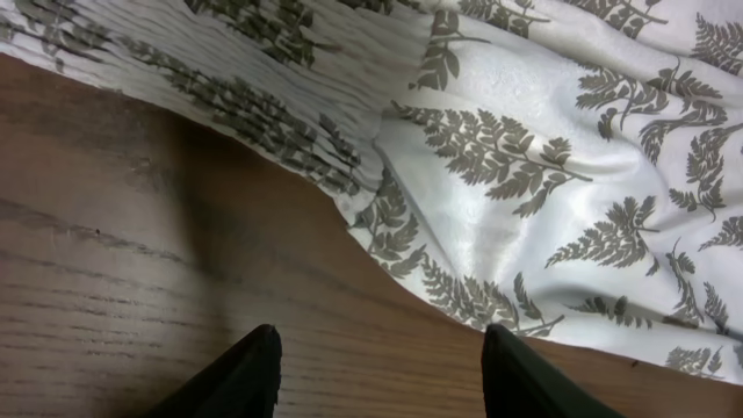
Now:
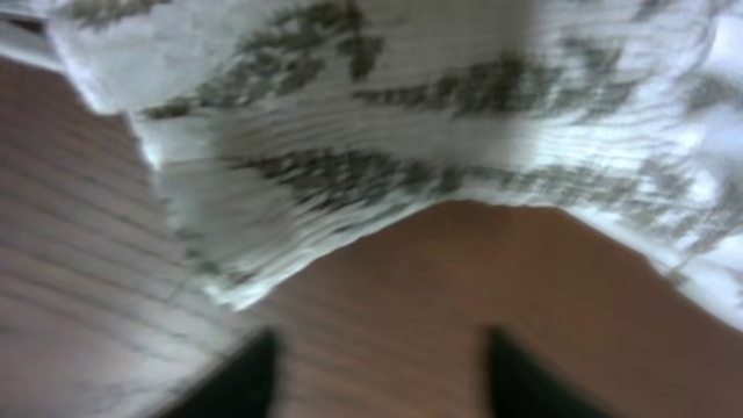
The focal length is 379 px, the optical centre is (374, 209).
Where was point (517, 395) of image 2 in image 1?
on the gripper
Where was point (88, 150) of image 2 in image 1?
out of view
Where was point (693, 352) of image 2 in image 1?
out of view
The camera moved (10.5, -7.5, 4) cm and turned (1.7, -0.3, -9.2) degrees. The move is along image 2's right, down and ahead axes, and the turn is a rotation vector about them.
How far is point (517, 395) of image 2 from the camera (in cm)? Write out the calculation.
Same point in image 1: it moves with the camera, so can't triangulate
Depth by eye ≈ 7.6 cm
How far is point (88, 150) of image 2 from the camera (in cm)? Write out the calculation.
Same point in image 1: out of view, so can't triangulate
Depth by eye ≈ 11.1 cm
